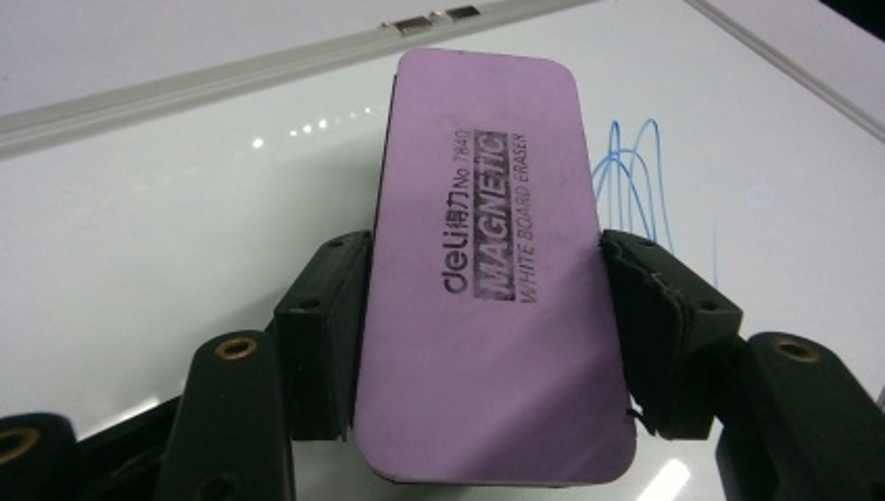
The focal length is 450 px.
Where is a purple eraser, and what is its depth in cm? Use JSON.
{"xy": [493, 399], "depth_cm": 7.8}
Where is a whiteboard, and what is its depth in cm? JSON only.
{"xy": [170, 213], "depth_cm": 14.1}
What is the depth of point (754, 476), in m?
0.062
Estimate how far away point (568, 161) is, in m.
0.103
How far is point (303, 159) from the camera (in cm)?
16.4
